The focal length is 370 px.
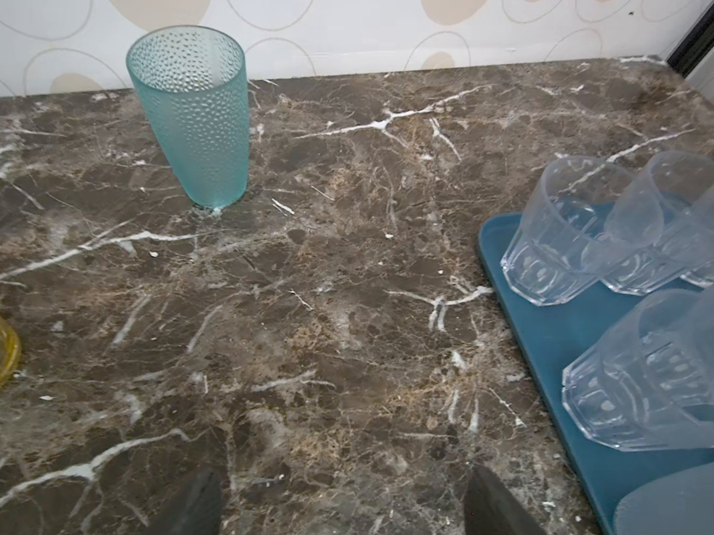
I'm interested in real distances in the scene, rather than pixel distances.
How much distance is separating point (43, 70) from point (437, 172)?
0.433 metres

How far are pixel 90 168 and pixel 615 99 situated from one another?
0.646 meters

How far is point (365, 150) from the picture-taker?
1.332ft

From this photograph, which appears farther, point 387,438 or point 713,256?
point 713,256

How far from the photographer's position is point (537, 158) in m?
0.440

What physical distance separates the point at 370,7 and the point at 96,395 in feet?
1.521

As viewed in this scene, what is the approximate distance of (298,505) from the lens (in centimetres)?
22.7

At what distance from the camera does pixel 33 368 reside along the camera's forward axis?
24.4 cm

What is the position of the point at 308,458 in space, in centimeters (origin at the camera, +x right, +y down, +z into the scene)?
(-3.3, 12.0, 24.2)

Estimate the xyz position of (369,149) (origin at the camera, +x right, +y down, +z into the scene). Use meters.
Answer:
(0.012, -0.120, 0.408)

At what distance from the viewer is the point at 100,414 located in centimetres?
23.6

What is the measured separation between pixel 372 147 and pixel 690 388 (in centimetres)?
32.8

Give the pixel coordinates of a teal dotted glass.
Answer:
(192, 115)

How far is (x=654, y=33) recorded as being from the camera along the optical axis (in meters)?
0.595

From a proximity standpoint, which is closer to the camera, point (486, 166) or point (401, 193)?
point (401, 193)

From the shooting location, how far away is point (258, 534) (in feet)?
0.708

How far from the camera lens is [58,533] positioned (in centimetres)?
20.1
